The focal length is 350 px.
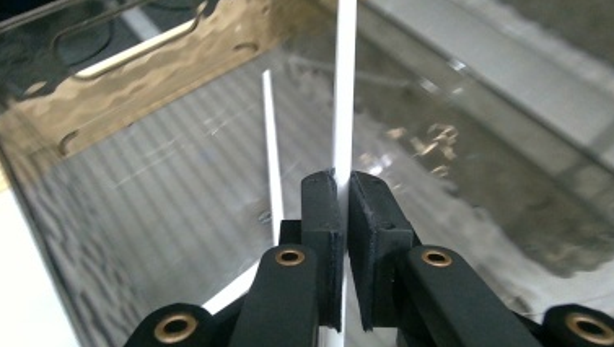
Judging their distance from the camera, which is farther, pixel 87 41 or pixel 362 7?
pixel 87 41

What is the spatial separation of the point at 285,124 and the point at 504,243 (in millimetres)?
147

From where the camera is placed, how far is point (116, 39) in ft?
0.683

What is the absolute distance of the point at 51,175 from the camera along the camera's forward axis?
172 mm

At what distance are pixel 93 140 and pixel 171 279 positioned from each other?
0.108 meters

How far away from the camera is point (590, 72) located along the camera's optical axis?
25.8 cm

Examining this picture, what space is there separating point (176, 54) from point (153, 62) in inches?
0.64

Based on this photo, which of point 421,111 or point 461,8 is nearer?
point 421,111

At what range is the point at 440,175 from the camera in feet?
0.648

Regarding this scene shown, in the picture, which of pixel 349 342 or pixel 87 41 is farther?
pixel 87 41

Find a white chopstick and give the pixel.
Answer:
(342, 82)

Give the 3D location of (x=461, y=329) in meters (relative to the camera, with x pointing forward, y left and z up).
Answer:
(0.051, -0.023, -0.023)

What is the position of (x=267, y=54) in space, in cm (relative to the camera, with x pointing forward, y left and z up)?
(26.0, 2.9, 8.7)

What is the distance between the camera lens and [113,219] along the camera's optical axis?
0.199m

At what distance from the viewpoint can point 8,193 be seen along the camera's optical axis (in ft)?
0.686

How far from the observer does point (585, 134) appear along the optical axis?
231 mm

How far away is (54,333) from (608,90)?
1.228ft

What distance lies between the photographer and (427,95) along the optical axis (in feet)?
0.517
